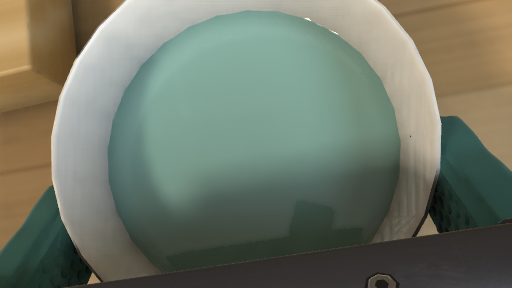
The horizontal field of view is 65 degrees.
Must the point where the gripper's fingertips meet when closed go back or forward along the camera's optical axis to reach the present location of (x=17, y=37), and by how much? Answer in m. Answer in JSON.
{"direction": "forward", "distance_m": 0.018}

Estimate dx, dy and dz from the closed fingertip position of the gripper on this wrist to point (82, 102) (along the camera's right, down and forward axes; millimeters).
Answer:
(-50, -8, -32)

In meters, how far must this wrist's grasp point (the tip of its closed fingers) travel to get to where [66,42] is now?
0.114

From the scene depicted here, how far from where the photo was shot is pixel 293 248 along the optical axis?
4.77 inches

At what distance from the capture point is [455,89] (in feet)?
0.592

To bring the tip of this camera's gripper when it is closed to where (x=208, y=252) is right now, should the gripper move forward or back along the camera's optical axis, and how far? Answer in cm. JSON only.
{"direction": "back", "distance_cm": 2.9}

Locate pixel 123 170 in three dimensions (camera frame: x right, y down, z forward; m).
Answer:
(-0.044, 0.009, 0.133)

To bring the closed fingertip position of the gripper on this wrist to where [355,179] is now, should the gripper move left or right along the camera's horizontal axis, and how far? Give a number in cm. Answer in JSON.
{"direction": "right", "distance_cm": 3.2}

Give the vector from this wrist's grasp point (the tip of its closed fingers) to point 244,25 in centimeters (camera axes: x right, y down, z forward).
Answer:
(-0.2, -3.6, -1.6)

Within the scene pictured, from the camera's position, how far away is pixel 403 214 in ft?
0.346

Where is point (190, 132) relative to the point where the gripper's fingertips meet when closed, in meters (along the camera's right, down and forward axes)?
(-0.019, 0.000, -0.020)

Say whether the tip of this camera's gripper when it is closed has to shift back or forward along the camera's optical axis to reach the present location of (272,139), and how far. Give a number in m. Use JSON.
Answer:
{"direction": "back", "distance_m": 0.024}

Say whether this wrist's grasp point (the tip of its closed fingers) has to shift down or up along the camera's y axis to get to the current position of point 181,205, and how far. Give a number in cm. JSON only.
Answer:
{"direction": "down", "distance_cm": 2.4}

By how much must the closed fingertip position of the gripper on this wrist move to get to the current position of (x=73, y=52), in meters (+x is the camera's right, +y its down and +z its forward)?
(-0.091, -0.043, 0.052)

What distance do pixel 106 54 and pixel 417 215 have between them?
0.099m

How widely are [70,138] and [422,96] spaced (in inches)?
3.88

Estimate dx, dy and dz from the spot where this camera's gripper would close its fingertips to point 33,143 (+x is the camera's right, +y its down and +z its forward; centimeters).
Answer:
(-11.0, 0.4, 5.0)

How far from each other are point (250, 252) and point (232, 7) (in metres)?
0.080

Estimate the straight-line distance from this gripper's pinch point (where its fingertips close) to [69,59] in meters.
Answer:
0.109

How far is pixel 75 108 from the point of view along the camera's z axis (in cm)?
11.8
